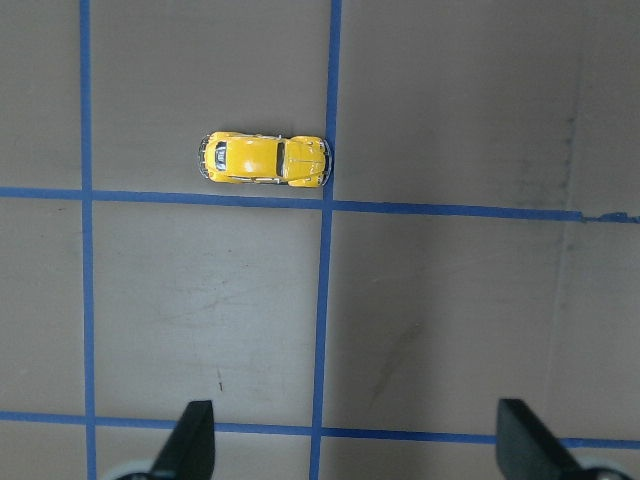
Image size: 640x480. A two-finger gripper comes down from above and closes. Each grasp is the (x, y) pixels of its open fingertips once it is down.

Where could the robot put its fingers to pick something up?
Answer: [[263, 194], [266, 126]]

